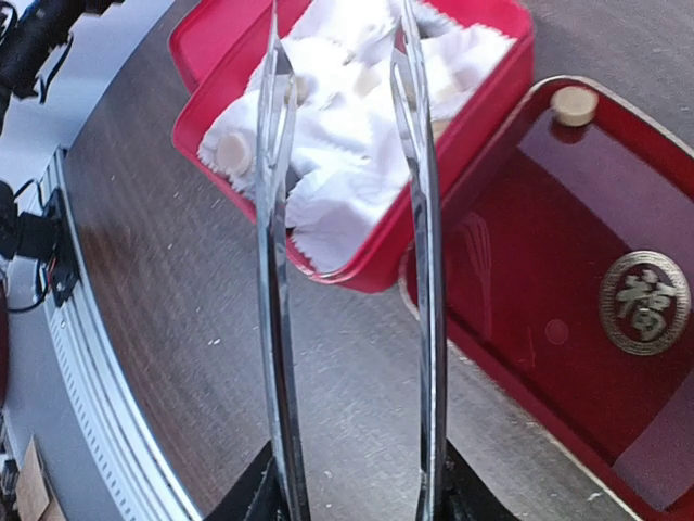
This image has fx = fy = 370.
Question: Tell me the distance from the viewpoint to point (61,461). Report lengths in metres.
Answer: That's 0.336m.

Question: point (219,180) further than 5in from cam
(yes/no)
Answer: Yes

